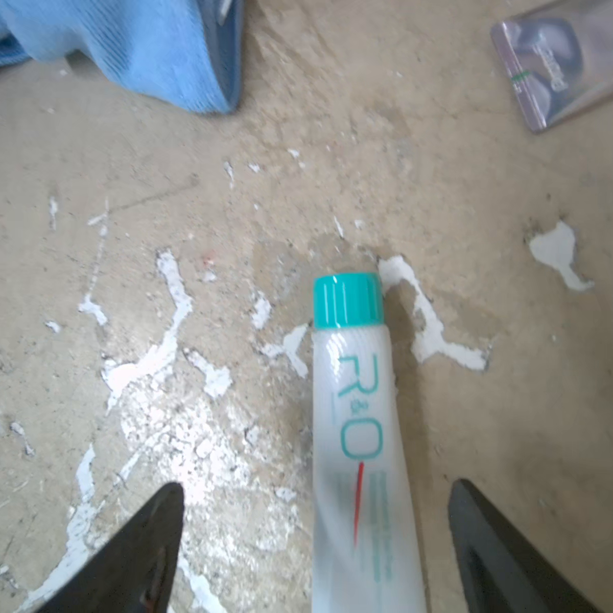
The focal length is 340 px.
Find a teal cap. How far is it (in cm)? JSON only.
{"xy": [346, 295], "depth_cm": 12.8}
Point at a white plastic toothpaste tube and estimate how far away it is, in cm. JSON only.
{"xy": [366, 550], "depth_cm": 12.0}
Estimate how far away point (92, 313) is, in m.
0.162
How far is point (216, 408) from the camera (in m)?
0.154
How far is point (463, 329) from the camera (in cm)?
15.3
